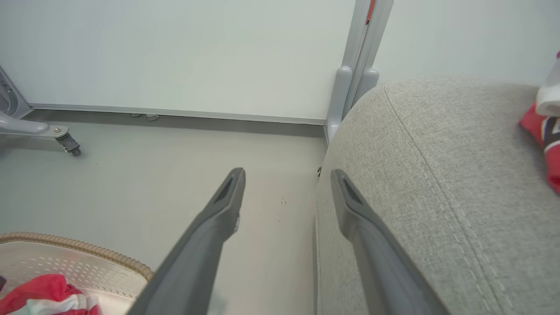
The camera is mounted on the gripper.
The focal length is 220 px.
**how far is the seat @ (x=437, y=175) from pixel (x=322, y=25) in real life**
45.2cm

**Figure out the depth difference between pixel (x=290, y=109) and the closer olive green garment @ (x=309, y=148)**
Olive green garment not found

